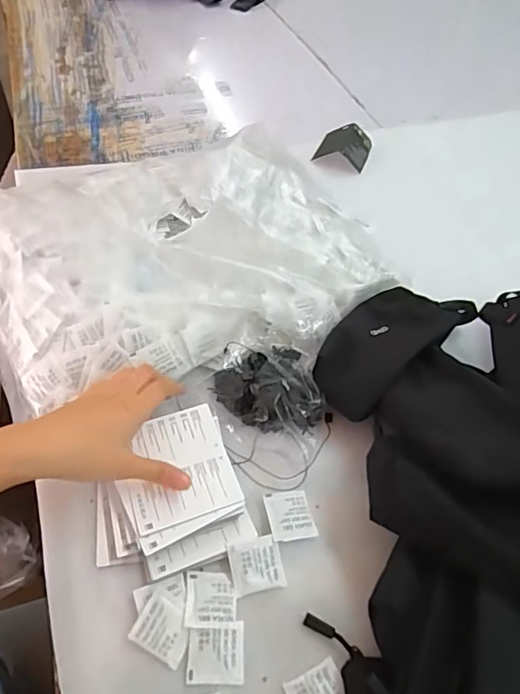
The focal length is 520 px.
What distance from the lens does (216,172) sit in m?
0.66

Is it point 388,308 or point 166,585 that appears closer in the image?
point 166,585

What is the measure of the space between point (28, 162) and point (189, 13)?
0.76 m

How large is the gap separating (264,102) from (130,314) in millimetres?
759

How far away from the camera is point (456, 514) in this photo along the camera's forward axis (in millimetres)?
392

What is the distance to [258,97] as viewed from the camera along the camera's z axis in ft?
3.55

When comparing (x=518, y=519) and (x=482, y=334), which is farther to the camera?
(x=482, y=334)

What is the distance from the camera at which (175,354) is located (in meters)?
0.51

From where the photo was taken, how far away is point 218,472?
0.46 meters

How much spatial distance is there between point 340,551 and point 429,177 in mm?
581

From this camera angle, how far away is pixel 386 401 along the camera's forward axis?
474mm

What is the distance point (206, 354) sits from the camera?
1.742 feet

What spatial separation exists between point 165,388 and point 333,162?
0.51 meters

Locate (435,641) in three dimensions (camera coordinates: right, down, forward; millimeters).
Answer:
(115, 193, 360)

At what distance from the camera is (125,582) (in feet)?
1.37

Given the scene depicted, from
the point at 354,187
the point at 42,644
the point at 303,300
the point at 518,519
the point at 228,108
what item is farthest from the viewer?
the point at 228,108

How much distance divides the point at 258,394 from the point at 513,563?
0.793ft

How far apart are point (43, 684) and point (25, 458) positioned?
0.752 feet

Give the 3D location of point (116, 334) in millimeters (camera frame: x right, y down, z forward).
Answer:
(-138, -12, 491)

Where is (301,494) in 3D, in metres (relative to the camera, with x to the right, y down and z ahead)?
(0.037, 0.131, 0.475)

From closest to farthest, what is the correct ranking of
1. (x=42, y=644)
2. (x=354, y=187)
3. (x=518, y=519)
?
(x=518, y=519) < (x=42, y=644) < (x=354, y=187)

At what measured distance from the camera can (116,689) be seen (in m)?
0.38

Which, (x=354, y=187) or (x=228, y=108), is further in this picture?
(x=228, y=108)
